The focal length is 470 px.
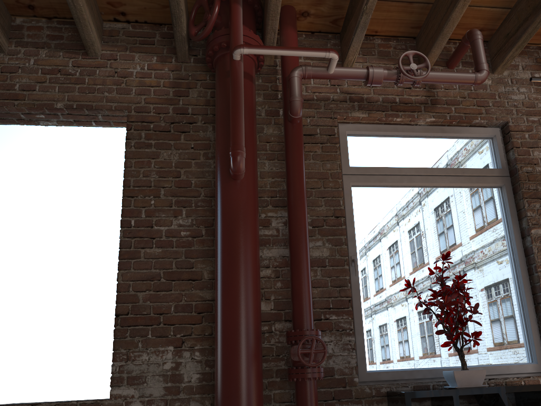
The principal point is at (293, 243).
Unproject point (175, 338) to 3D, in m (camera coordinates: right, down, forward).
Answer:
(-0.68, 0.55, 2.70)

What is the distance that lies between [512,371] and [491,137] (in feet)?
5.56

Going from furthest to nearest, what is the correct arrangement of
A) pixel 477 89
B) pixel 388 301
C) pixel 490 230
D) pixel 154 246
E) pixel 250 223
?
pixel 477 89 → pixel 490 230 → pixel 388 301 → pixel 154 246 → pixel 250 223

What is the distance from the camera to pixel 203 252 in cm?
287

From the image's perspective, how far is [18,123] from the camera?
10.4 ft

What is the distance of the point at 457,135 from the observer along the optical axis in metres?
3.45

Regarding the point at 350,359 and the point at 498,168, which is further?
the point at 498,168

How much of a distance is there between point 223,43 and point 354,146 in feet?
3.66

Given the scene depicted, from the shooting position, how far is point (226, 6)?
302 cm

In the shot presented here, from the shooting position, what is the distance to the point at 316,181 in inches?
122

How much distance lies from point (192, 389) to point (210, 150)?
1.50 meters

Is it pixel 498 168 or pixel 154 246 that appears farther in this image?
pixel 498 168

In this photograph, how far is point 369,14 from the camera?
2.93 metres

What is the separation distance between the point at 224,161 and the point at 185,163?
0.41 m

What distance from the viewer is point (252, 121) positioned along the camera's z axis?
2868 millimetres

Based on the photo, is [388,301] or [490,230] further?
[490,230]

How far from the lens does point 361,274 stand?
306 cm

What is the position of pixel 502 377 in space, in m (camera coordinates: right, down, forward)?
(1.35, 0.86, 2.99)

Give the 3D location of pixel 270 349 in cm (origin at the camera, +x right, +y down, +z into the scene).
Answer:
(-13, 62, 275)

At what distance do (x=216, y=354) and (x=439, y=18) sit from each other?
261 cm

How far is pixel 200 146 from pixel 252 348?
1394 millimetres

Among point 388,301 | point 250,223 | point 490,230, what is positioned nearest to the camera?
point 250,223

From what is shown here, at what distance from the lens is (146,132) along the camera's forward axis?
304cm
